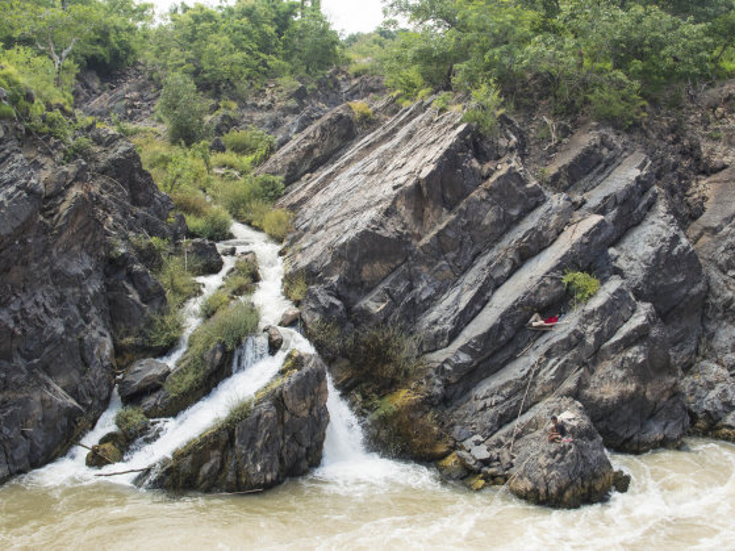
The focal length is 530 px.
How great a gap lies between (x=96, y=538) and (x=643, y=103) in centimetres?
2277

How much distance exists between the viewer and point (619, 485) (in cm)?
1183

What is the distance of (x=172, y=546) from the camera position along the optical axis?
31.4 ft

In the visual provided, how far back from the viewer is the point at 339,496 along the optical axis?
465 inches

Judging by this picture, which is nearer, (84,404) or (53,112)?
(84,404)

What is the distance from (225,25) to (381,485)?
36809mm

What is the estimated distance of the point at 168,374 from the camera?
568 inches

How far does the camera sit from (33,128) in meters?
16.0

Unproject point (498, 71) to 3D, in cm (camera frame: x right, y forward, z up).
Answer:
(537, 2177, 832)

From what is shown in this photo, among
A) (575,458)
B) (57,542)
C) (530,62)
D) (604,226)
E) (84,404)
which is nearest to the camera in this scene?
(57,542)

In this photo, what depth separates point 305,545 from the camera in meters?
9.79

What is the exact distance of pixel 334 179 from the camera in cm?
2316

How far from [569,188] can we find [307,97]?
73.9ft

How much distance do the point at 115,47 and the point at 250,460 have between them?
118 feet

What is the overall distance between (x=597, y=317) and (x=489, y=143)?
24.9ft

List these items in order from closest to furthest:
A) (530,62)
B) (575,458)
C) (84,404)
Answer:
(575,458) < (84,404) < (530,62)

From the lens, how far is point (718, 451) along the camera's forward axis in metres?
13.7

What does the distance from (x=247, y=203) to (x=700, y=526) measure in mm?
19679

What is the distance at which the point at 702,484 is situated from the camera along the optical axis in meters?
11.9

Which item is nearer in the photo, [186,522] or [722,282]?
[186,522]

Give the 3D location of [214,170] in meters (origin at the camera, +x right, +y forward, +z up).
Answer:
(-7.56, 26.62, 5.22)

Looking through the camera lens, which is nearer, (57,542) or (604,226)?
(57,542)

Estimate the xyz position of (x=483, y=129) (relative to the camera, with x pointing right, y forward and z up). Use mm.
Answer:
(4097, 18877, 5165)
